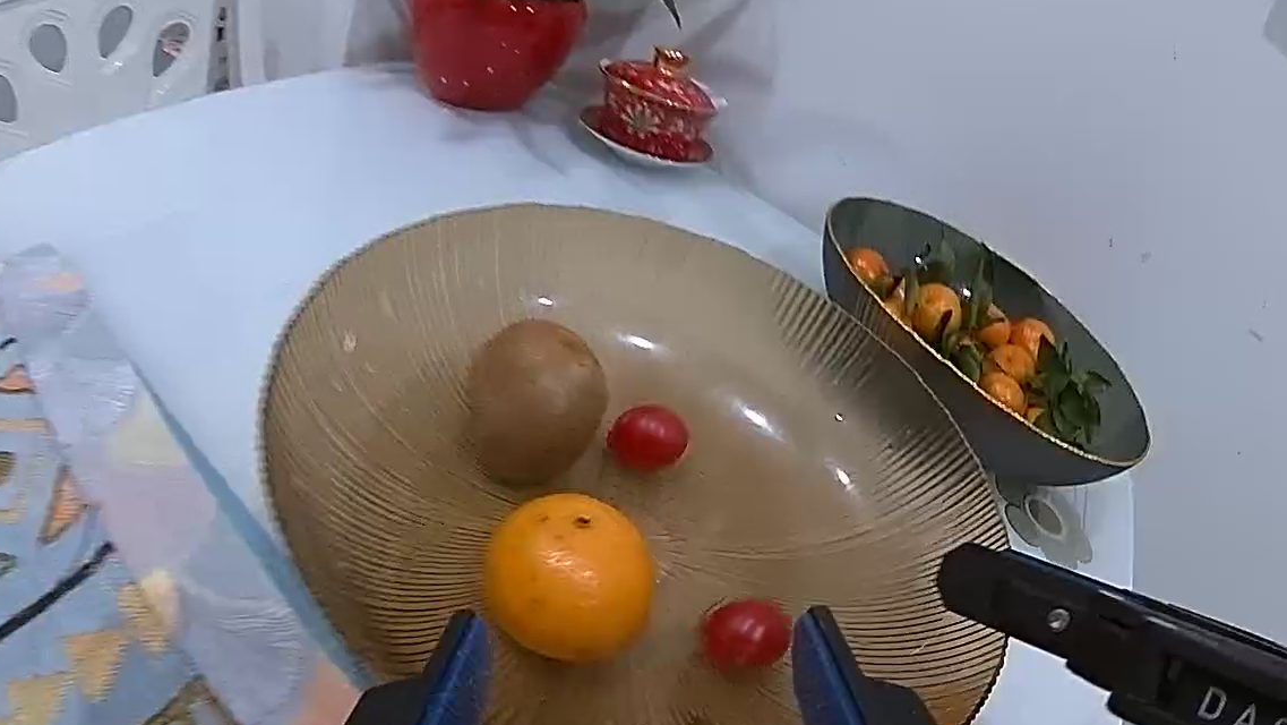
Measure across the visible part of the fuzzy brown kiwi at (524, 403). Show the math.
Actual span ≈ 5.6 cm
Edge pixels: (465, 403), (609, 403)
Apparent span = 609 - 465 = 144 px
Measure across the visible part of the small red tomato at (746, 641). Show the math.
Actual span ≈ 2.6 cm
Edge pixels: (743, 600), (749, 670)
Apparent span = sqrt((749 - 743)^2 + (670 - 600)^2) = 70 px
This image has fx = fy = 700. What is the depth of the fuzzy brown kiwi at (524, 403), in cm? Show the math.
Depth = focal length * actual span / apparent span = 700 * 5.6 / 144 = 27.2 cm
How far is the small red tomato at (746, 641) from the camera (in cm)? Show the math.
Depth = focal length * actual span / apparent span = 700 * 2.6 / 70 = 26.0 cm
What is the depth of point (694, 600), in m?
0.27
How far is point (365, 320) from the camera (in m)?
0.24
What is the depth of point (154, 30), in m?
0.43
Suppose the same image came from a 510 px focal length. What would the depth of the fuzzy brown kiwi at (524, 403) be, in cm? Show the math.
Depth = focal length * actual span / apparent span = 510 * 5.6 / 144 = 19.8 cm
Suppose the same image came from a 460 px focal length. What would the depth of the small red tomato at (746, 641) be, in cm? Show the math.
Depth = focal length * actual span / apparent span = 460 * 2.6 / 70 = 17.1 cm
